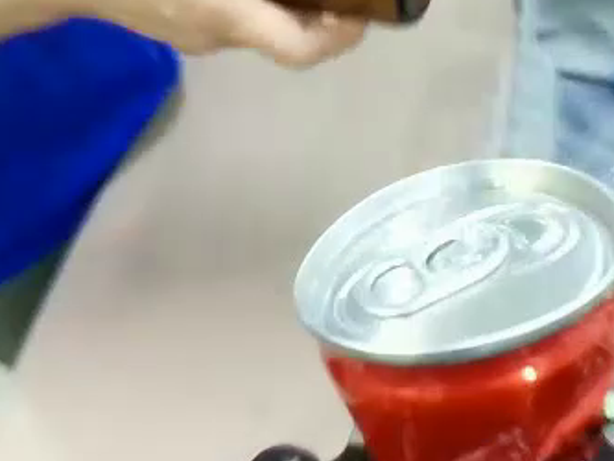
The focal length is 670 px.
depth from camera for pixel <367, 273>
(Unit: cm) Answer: 9.9 cm
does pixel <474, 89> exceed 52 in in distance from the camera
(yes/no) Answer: no
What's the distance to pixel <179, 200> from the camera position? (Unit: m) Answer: 0.513 m
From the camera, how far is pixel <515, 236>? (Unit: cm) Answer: 9.6 cm
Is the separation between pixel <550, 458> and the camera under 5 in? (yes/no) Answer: yes
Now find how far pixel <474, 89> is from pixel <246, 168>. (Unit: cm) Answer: 20.4 cm
